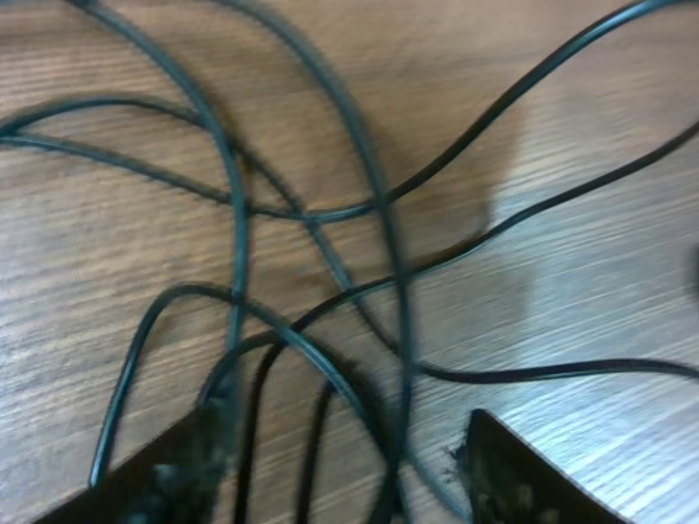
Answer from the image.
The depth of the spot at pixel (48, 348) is 132 mm.
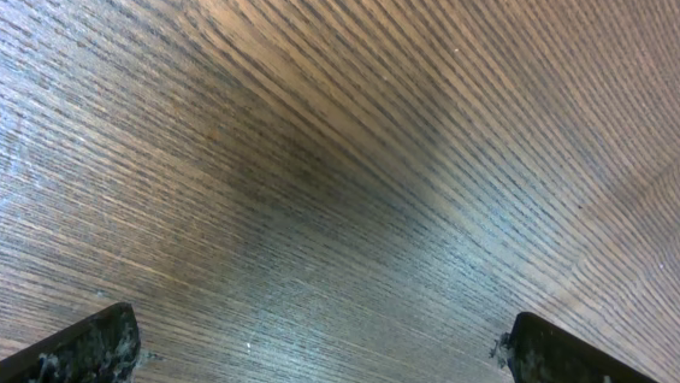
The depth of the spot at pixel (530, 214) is 140 mm.
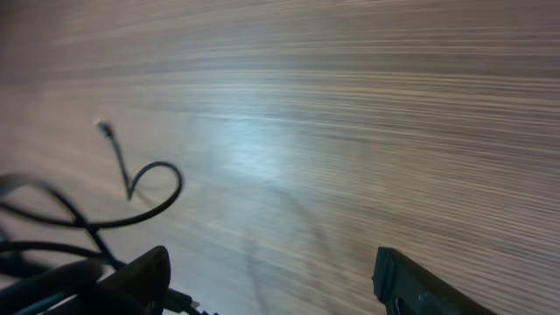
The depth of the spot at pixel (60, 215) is 333 mm.
